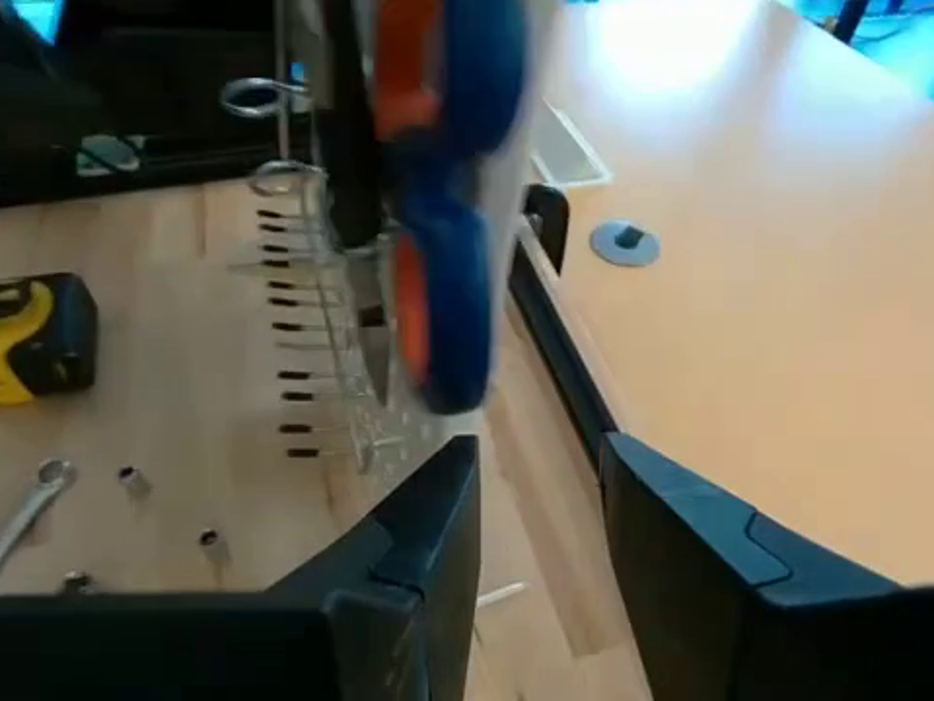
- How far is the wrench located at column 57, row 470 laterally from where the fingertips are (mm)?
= left by 271
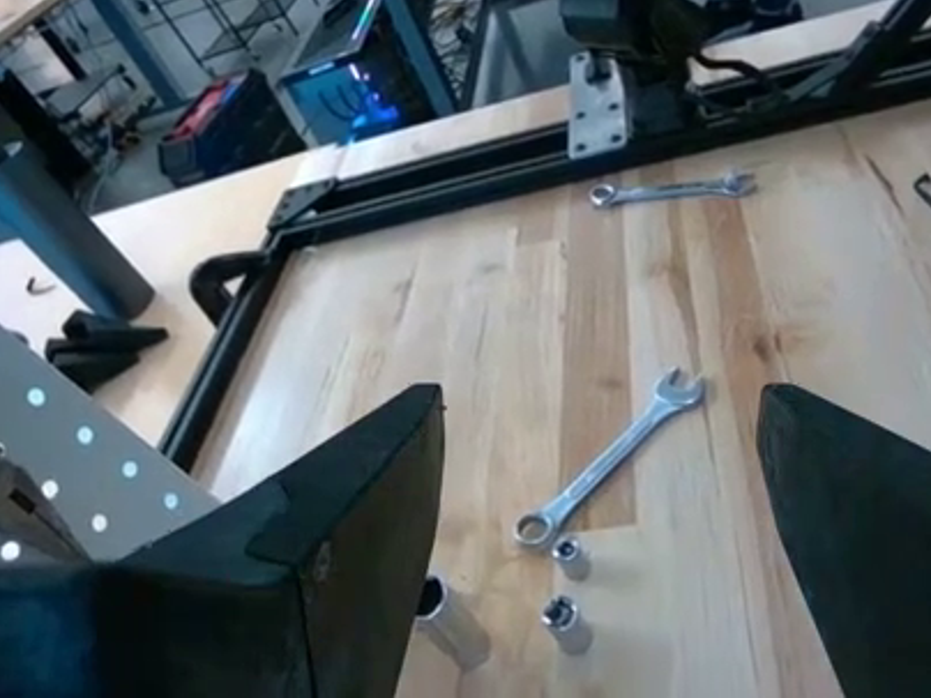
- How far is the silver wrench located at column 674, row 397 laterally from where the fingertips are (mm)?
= right by 64
